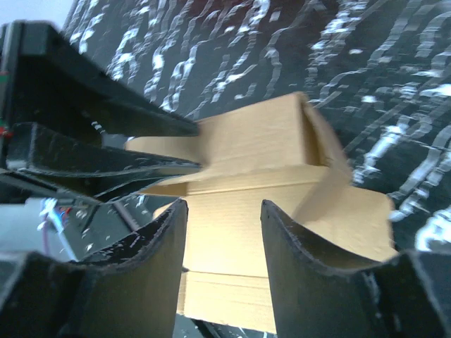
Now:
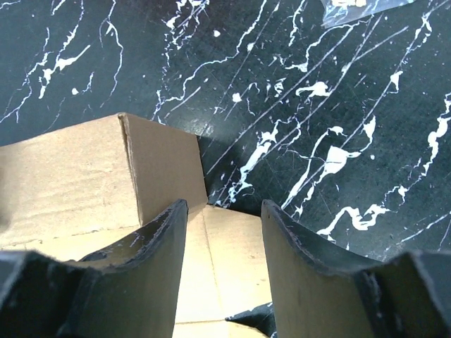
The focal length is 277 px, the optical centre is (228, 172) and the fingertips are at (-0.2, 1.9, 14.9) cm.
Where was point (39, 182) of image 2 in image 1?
[234, 137]
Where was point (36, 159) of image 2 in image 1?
[233, 123]
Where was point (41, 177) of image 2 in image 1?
[236, 134]
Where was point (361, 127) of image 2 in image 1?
out of view
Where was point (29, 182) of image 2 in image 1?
[227, 137]
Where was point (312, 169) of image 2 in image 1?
[432, 156]
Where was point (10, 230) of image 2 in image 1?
[210, 168]
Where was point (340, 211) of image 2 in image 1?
out of view
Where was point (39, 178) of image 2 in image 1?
[235, 135]
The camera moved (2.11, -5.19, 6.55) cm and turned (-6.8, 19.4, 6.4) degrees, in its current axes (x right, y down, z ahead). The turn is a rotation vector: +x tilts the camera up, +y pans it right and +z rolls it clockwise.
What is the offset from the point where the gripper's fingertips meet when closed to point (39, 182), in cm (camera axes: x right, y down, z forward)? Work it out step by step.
Same point in image 1: (234, 137)
Lens distortion: small
Without the rotation = (234, 137) rotated by (6.8, -19.4, -6.4) degrees = (130, 105)
Shift in x = 130 - 39 = 91 px
Pixels from centre = 130 - 228 = -98 px
Depth = (focal length * move right - pixels from centre * move ahead) / shift = (277 * 2.11 - (-98) * 6.55) / 91 = (584.47 - (-641.9)) / 91 = 1226.37 / 91 = 13.5 cm
Right of the camera = (x - centre x) * depth / focal length = (39 - 228) * 13.5 / 277 = -9.2 cm
Down from the camera = (y - centre y) * depth / focal length = (182 - 172) * 13.5 / 277 = 0.5 cm
From the fingertips = (right, down, depth) - fingertips = (-9.2, 0.5, 13.5) - (-0.2, 1.9, 14.9) = (-9.0, -1.4, -1.4) cm
Between the fingers? no
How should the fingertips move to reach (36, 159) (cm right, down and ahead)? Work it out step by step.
Same point in image 1: (233, 123)
Lens distortion: small
Without the rotation = (233, 123) rotated by (6.8, -19.4, -6.4) degrees = (127, 89)
Shift in x = 127 - 36 = 91 px
Pixels from centre = 127 - 228 = -101 px
Depth = (focal length * move right - pixels from centre * move ahead) / shift = (277 * 2.11 - (-101) * 6.55) / 91 = (584.47 - (-661.55)) / 91 = 1246.02 / 91 = 13.7 cm
Right of the camera = (x - centre x) * depth / focal length = (36 - 228) * 13.7 / 277 = -9.5 cm
Down from the camera = (y - centre y) * depth / focal length = (159 - 172) * 13.7 / 277 = -0.6 cm
From the fingertips = (right, down, depth) - fingertips = (-9.5, -0.6, 13.7) - (-0.2, 1.9, 14.9) = (-9.3, -2.5, -1.2) cm
Between the fingers? no
